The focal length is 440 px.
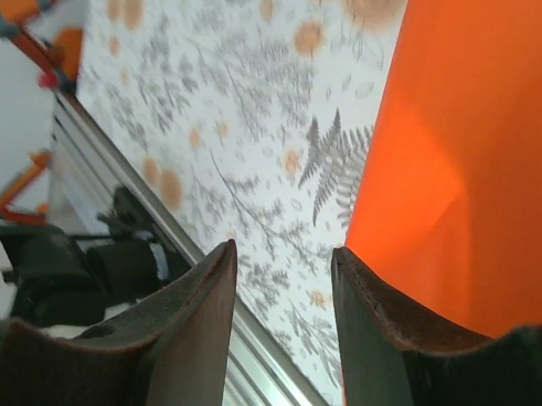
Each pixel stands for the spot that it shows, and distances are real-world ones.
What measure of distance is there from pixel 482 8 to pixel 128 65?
0.357 metres

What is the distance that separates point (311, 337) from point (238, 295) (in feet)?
0.267

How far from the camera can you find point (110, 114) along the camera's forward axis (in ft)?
1.614

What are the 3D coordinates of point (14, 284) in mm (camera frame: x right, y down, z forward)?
(-192, 61, 332)

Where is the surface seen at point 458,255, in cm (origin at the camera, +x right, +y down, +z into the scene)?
(9.7, 2.7, 22.0)

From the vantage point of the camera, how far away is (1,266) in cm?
33.8

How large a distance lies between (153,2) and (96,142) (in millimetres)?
205

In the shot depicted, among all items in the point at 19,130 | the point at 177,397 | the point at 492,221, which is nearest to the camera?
the point at 177,397

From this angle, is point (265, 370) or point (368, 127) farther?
point (265, 370)

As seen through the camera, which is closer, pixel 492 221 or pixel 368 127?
pixel 492 221

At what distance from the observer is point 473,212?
0.212 meters

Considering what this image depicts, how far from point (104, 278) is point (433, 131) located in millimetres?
307

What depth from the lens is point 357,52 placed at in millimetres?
250

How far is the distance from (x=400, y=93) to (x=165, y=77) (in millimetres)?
247

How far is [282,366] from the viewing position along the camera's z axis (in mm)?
340

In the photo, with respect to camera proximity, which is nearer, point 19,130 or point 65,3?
point 65,3

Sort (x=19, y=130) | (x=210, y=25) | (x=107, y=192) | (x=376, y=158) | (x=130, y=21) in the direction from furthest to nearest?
(x=19, y=130), (x=107, y=192), (x=130, y=21), (x=210, y=25), (x=376, y=158)

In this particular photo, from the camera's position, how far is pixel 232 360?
1.272ft

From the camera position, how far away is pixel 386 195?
0.790ft

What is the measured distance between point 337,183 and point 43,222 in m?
0.613

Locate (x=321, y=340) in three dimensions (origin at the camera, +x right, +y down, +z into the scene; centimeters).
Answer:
(3.6, 9.6, 30.4)

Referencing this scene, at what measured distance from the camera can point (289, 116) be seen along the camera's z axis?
0.295 m

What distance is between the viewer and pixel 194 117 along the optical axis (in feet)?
1.233
